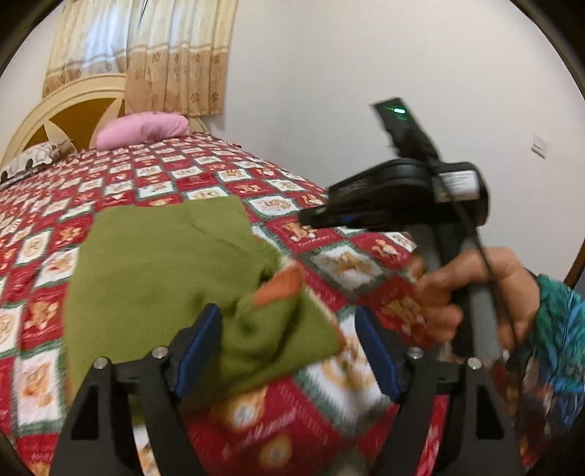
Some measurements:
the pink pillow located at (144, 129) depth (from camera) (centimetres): 86.1
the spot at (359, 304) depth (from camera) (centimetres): 21.7
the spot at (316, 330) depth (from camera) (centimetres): 16.4
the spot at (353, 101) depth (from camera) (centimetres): 113.0
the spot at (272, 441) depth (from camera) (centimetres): 10.4
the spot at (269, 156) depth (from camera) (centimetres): 192.4
